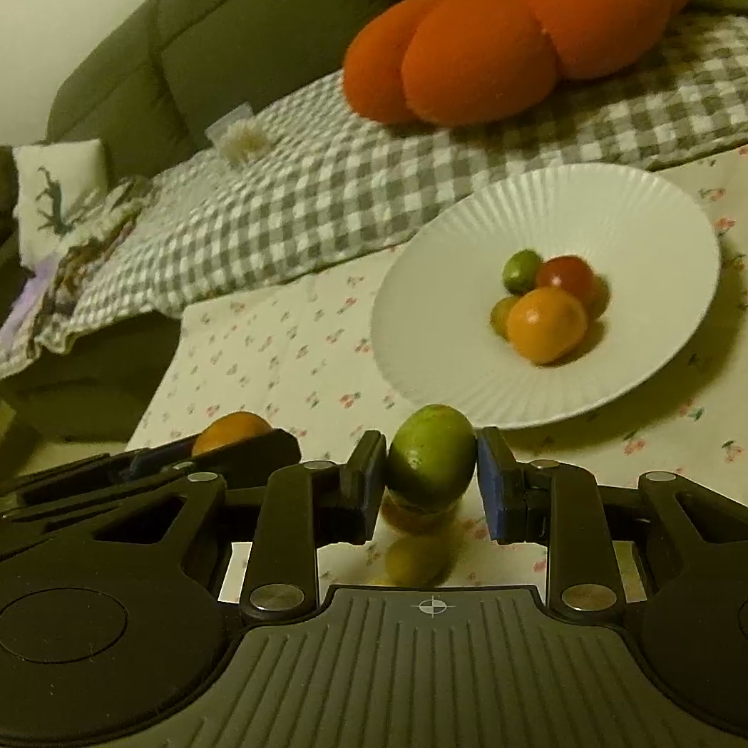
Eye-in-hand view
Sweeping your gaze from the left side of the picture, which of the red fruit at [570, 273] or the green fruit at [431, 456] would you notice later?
the red fruit
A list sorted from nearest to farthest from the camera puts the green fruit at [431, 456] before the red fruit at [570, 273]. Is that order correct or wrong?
correct
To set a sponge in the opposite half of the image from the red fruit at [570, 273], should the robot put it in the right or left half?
left
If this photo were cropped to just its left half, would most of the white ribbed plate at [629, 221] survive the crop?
no
